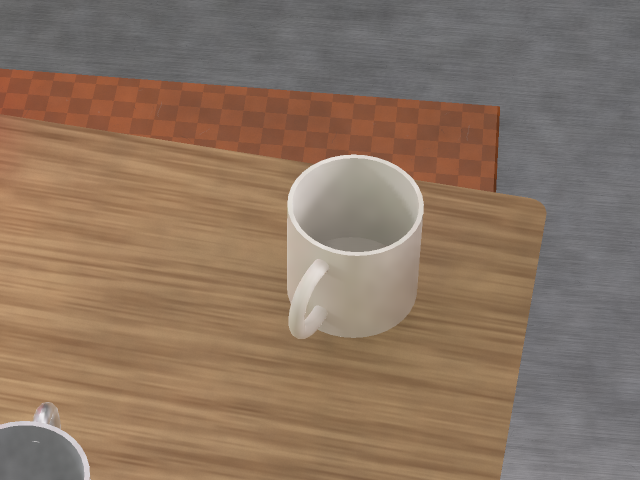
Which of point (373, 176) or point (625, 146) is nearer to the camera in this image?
point (373, 176)

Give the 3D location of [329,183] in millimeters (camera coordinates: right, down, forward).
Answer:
(6, -36, 1345)

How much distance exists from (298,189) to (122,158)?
17.2 centimetres

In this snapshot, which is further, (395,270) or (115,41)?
(115,41)

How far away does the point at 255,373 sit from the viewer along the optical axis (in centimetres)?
131.8

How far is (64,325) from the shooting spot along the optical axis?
134.1 centimetres

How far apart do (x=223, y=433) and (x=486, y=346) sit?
0.592 feet

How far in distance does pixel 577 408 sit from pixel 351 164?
114.2 centimetres

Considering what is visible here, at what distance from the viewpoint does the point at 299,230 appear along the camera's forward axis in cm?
129.0

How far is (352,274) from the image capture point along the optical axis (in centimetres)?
129.1

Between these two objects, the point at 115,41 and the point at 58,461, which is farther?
the point at 115,41

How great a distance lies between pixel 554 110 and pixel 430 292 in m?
1.406

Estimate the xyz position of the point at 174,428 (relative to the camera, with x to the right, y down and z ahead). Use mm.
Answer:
(-90, 116, 1289)

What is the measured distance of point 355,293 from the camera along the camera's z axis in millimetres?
1305

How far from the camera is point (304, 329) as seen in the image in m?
1.294

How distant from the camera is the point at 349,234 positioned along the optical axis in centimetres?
138.7

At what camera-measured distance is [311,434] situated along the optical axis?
128.8 cm
